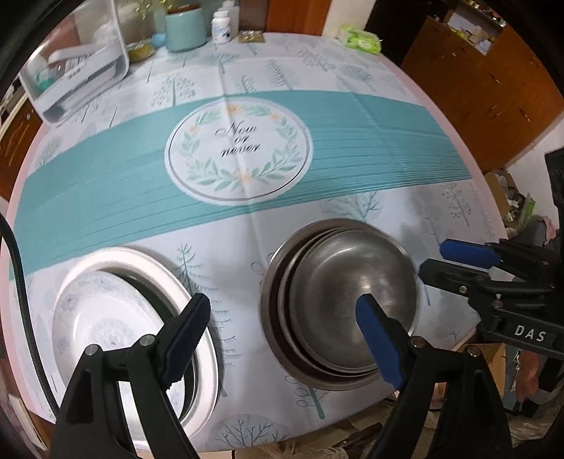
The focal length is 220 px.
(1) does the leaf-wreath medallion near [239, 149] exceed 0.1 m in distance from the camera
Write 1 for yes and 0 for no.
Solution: 1
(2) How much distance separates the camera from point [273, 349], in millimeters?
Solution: 147 mm
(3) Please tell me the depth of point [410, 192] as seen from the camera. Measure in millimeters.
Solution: 278 mm
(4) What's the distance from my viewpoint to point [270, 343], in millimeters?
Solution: 148 mm
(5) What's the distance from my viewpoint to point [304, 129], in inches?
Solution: 11.2 in
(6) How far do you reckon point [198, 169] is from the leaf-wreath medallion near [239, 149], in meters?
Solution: 0.058 m
